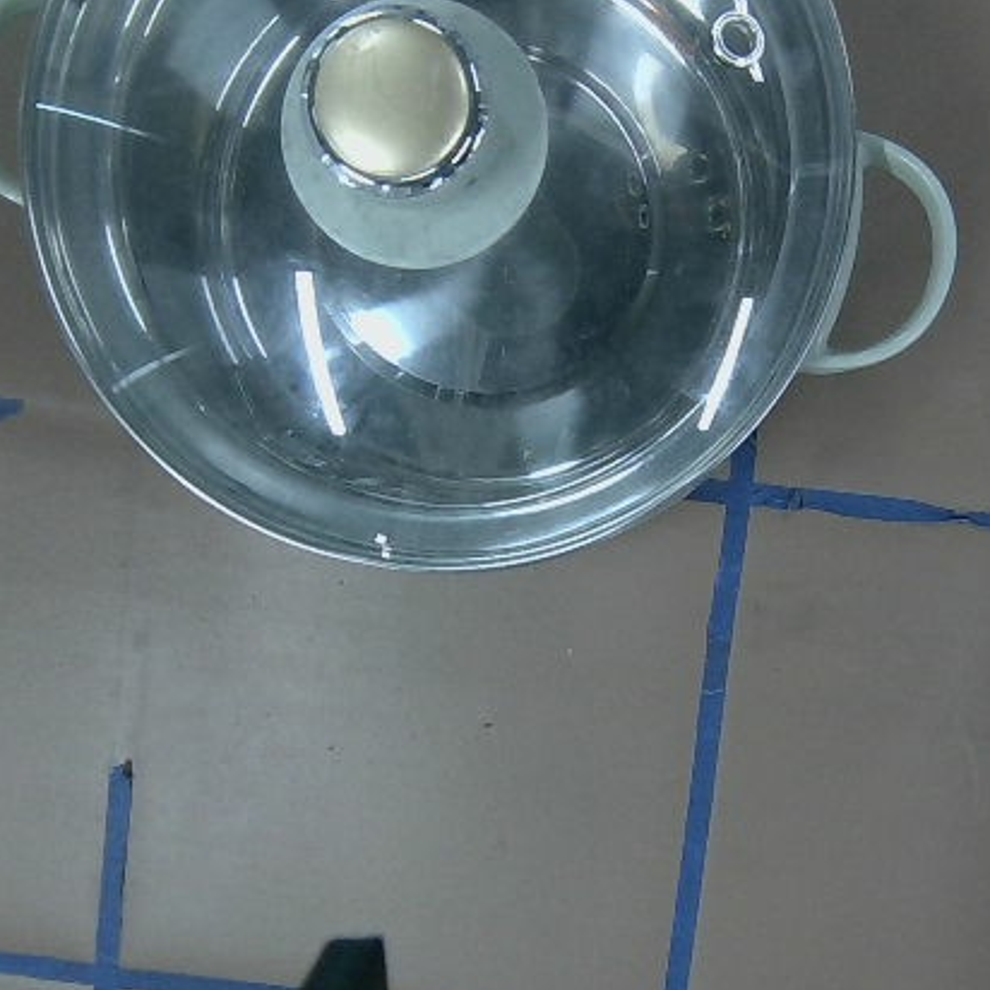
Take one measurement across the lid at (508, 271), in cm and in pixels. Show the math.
Physical size: about 23.3 cm
Opposite edges: (46, 271), (839, 271)
Size in pixels = 839 - 46 = 793 px
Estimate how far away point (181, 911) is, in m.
0.480
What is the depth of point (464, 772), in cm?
47.5
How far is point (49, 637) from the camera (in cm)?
47.4
